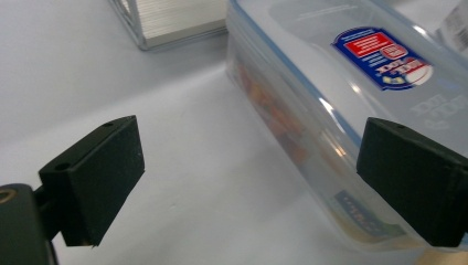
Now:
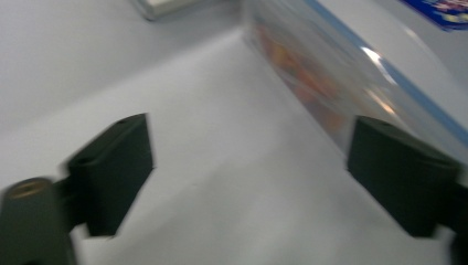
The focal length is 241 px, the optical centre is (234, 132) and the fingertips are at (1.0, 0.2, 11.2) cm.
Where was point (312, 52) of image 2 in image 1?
[282, 96]
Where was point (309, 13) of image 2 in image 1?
[279, 65]
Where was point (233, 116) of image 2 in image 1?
[213, 143]
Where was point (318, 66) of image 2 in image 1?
[286, 108]
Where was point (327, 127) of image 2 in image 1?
[294, 159]
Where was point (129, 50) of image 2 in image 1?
[122, 76]
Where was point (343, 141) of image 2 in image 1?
[308, 174]
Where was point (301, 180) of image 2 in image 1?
[270, 206]
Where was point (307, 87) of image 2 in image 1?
[278, 123]
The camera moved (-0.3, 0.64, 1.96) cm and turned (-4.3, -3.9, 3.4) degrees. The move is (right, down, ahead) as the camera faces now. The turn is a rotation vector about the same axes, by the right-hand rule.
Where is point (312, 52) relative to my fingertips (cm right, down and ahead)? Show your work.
Same point in image 1: (282, 96)
Lens distortion: small
With the camera's turn undone = (282, 96) rotated by (4.3, 3.9, -3.4) degrees = (297, 73)
Shift in y = 73 − 52 = 21 px
Pixels from centre = 73 − 132 = -59 px
Depth = (focal length × move down − pixels from centre × move ahead) ÷ shift = (241 × 0.64 − (-59) × 1.96) ÷ 21 = (154.24 − (-115.64)) ÷ 21 = 269.88 ÷ 21 = 12.9 cm
Right of the camera = (x − centre x) × depth ÷ focal length = (312 − 234) × 12.9 ÷ 241 = 4.2 cm
Down from the camera = (y − centre y) × depth ÷ focal length = (52 − 132) × 12.9 ÷ 241 = -4.3 cm
Offset = (right, down, depth) − fingertips = (4.2, -4.3, 12.9) − (1.0, 0.2, 11.2) = (3.2, -4.5, 1.7) cm
Between the fingers? no
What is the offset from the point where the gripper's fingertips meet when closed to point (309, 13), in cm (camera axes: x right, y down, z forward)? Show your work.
Same point in image 1: (279, 65)
Lens distortion: small
With the camera's turn undone = (279, 65) rotated by (4.3, 3.9, -3.4) degrees = (293, 41)
Shift in y = 41 − 13 = 28 px
Pixels from centre = 41 − 132 = -91 px
Depth = (focal length × move down − pixels from centre × move ahead) ÷ shift = (241 × 0.64 − (-91) × 1.96) ÷ 28 = (154.24 − (-178.36)) ÷ 28 = 332.6 ÷ 28 = 11.9 cm
Right of the camera = (x − centre x) × depth ÷ focal length = (309 − 234) × 11.9 ÷ 241 = 3.7 cm
Down from the camera = (y − centre y) × depth ÷ focal length = (13 − 132) × 11.9 ÷ 241 = -5.9 cm
Offset = (right, down, depth) − fingertips = (3.7, -5.9, 11.9) − (1.0, 0.2, 11.2) = (2.7, -6.1, 0.7) cm
Between the fingers? no
